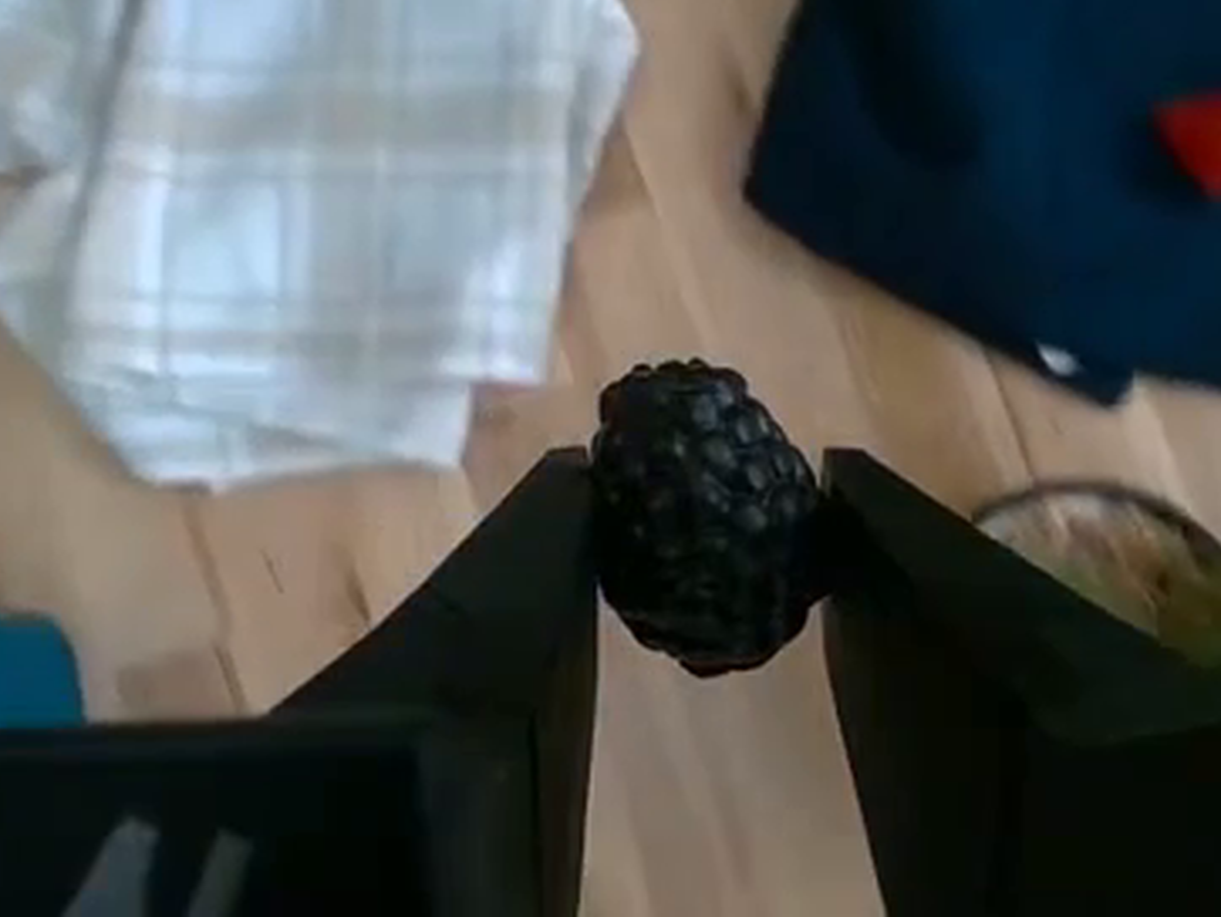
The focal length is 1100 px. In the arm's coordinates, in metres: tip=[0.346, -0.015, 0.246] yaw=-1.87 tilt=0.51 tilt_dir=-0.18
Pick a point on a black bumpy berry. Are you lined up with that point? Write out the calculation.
Black bumpy berry: pixel (703, 514)
Going straight down, the gripper lands at: (721, 494)
Offset right in the image ≈ -0.003 m
Offset up in the image ≈ -0.002 m
Image right, in the arm's axes = (cos(yaw), sin(yaw)) = (cos(-1.87), sin(-1.87)) = (-0.295, -0.956)
Image up, in the arm's axes = (-sin(yaw), cos(yaw)) = (0.956, -0.295)
Move = offset right * image right + offset up * image up = -0.003 * (-0.295, -0.956) + (-0.002) * (0.956, -0.295) = (-0.001, 0.003) m
Goal = tip + move = (0.346, -0.015) + (-0.001, 0.003) = (0.345, -0.012) m
Length of the move = sqrt((-0.001)^2 + 0.003^2) = 0.003 m
Lined up (within 0.02 m)? 0.003 < 0.02, so yes
